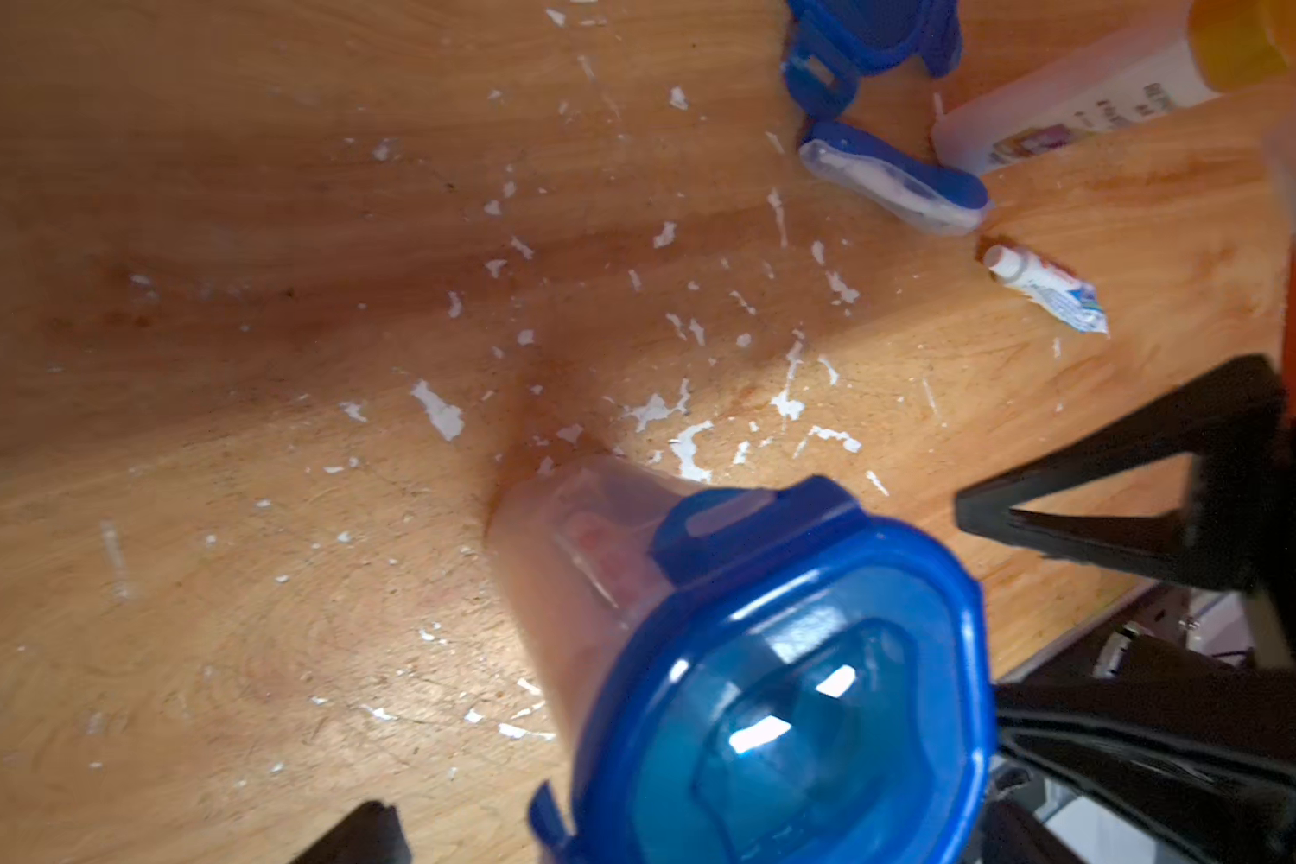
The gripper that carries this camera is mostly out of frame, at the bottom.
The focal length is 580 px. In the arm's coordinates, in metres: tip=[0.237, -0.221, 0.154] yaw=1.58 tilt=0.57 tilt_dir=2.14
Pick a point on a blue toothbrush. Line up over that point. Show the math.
Blue toothbrush: at (892, 179)
Spot straight below the gripper: (512, 587)
Error right in the image ≈ 0.162 m
Error up in the image ≈ 0.149 m
Image right, in the arm's axes = (cos(yaw), sin(yaw)) = (cos(1.58), sin(1.58)) = (-0.009, 1.000)
Image up, in the arm's axes = (-sin(yaw), cos(yaw)) = (-1.000, -0.009)
Move = error right × image right + error up × image up = 0.162 × (-0.009, 1.000) + 0.149 × (-1.000, -0.009) = (-0.150, 0.161) m
Target = tip + move = (0.237, -0.221) + (-0.150, 0.161) = (0.087, -0.060) m
Length of the move = √((-0.150)² + 0.161²) = 0.220 m
Lined up before the move (within 0.02 m)? 0.220 ≥ 0.02, so no
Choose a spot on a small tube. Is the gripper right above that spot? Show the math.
Small tube: at (1046, 289)
Spot straight below the gripper: (512, 587)
Error right in the image ≈ 0.272 m
Error up in the image ≈ 0.114 m
Image right, in the arm's axes = (cos(yaw), sin(yaw)) = (cos(1.58), sin(1.58)) = (-0.009, 1.000)
Image up, in the arm's axes = (-sin(yaw), cos(yaw)) = (-1.000, -0.009)
Move = error right × image right + error up × image up = 0.272 × (-0.009, 1.000) + 0.114 × (-1.000, -0.009) = (-0.116, 0.271) m
Target = tip + move = (0.237, -0.221) + (-0.116, 0.271) = (0.121, 0.050) m
Length of the move = √((-0.116)² + 0.271²) = 0.295 m
Lined up (within 0.02 m)? 0.295 ≥ 0.02, so no
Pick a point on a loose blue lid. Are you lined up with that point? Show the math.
Loose blue lid: at (865, 35)
Spot straight below the gripper: (512, 587)
Error right in the image ≈ 0.148 m
Error up in the image ≈ 0.199 m
Image right, in the arm's axes = (cos(yaw), sin(yaw)) = (cos(1.58), sin(1.58)) = (-0.009, 1.000)
Image up, in the arm's axes = (-sin(yaw), cos(yaw)) = (-1.000, -0.009)
Move = error right × image right + error up × image up = 0.148 × (-0.009, 1.000) + 0.199 × (-1.000, -0.009) = (-0.200, 0.146) m
Target = tip + move = (0.237, -0.221) + (-0.200, 0.146) = (0.037, -0.075) m
Length of the move = √((-0.200)² + 0.146²) = 0.248 m
Lined up (within 0.02 m)? 0.248 ≥ 0.02, so no
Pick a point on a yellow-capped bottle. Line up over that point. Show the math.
Yellow-capped bottle: at (1108, 90)
Spot straight below the gripper: (512, 587)
Error right in the image ≈ 0.199 m
Error up in the image ≈ 0.163 m
Image right, in the arm's axes = (cos(yaw), sin(yaw)) = (cos(1.58), sin(1.58)) = (-0.009, 1.000)
Image up, in the arm's axes = (-sin(yaw), cos(yaw)) = (-1.000, -0.009)
Move = error right × image right + error up × image up = 0.199 × (-0.009, 1.000) + 0.163 × (-1.000, -0.009) = (-0.165, 0.198) m
Target = tip + move = (0.237, -0.221) + (-0.165, 0.198) = (0.072, -0.023) m
Length of the move = √((-0.165)² + 0.198²) = 0.258 m
Lined up before the move (within 0.02 m)? 0.258 ≥ 0.02, so no
